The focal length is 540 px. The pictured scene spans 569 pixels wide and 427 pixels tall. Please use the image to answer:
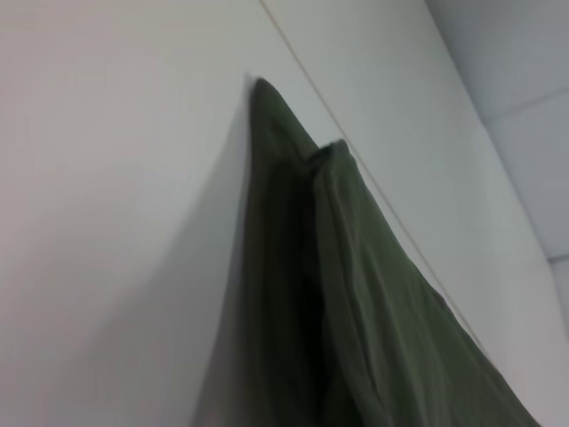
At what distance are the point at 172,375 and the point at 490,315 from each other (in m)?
0.464

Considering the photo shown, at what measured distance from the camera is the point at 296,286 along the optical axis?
0.801 feet

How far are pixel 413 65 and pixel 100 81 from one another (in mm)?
514

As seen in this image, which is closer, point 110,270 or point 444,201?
point 110,270

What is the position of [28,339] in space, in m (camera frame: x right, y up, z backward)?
(-0.062, -0.030, -0.135)

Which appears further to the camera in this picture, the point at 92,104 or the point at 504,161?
the point at 504,161

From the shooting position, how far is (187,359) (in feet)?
0.586

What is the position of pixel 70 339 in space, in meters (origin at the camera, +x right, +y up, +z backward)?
(-0.055, -0.032, -0.145)

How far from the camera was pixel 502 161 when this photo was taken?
1.029 metres

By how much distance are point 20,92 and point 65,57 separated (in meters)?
0.025

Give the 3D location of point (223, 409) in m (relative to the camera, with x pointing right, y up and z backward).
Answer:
(-0.019, -0.065, -0.185)

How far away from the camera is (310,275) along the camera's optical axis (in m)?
0.254

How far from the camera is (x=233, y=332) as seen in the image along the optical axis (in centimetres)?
20.3

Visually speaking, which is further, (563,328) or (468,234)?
(563,328)

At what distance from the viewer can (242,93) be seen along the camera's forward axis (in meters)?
0.266

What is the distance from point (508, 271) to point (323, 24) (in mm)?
481

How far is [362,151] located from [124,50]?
222 mm

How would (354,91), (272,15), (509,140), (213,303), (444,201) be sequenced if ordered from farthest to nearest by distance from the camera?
(509,140) → (444,201) → (354,91) → (272,15) → (213,303)

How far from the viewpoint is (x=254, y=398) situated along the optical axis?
202 millimetres

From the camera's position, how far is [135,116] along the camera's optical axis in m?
0.195

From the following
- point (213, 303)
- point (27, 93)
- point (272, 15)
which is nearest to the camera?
point (27, 93)

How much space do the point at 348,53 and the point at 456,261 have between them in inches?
8.67

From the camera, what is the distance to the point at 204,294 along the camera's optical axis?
196 mm
